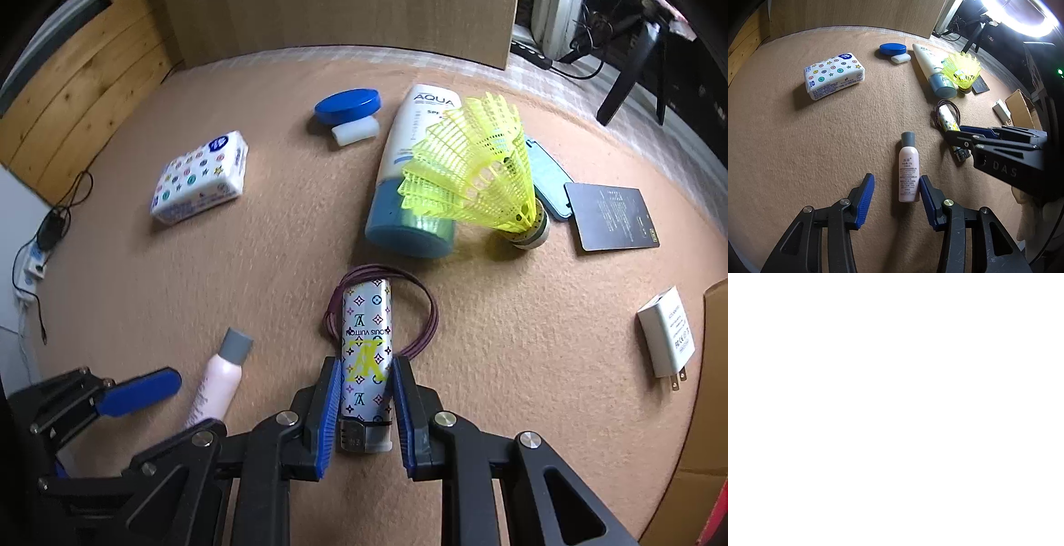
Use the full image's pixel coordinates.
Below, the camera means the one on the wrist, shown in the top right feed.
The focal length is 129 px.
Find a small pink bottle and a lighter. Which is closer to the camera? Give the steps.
Small pink bottle: pixel (908, 170), depth ≈ 11.5 cm
Lighter: pixel (948, 121), depth ≈ 15.4 cm
Compare the depths: 11.5 < 15.4
Closer to the camera: small pink bottle
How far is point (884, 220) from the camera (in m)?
0.109
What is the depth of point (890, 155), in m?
0.134
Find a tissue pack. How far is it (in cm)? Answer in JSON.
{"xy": [834, 74], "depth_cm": 12.0}
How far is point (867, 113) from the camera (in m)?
0.144
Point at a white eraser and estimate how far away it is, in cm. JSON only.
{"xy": [901, 58], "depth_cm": 18.2}
